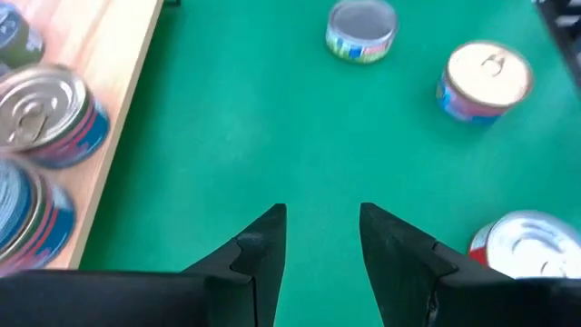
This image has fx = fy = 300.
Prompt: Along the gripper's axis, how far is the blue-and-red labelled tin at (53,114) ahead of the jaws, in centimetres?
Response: Around 13.1 centimetres forward.

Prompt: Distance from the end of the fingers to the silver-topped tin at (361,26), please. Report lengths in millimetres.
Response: It measures 311 millimetres.

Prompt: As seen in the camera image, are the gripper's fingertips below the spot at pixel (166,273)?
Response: No.

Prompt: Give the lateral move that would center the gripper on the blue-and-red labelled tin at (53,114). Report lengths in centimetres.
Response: About 19.8 centimetres to the left.

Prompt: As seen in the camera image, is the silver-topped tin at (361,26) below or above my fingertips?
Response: The silver-topped tin at (361,26) appears above the fingertips in the camera image.

